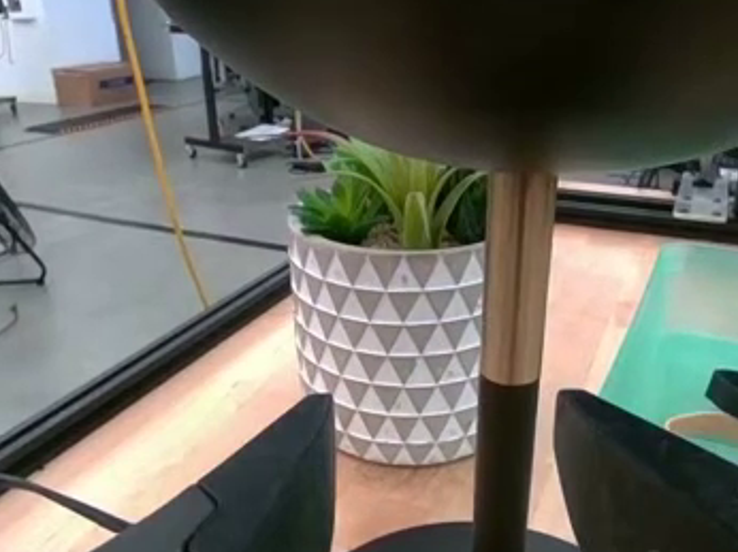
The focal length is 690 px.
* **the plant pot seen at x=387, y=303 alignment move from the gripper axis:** Left: 6 mm, down: 69 mm.
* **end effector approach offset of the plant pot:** 228 mm.
